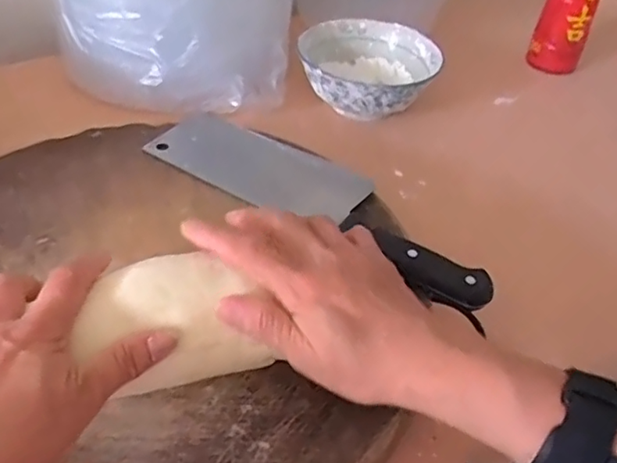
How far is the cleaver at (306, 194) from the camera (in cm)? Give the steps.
Opposite edges: (174, 125), (492, 294)
Real size ≈ 27.2 cm
Size in the image = √((492 - 174)² + (294 - 125)²) = 360 px
Focal length ≈ 590 px
Depth = focal length × real size / size in the image = 590 × 27.2 / 360 = 44.6 cm
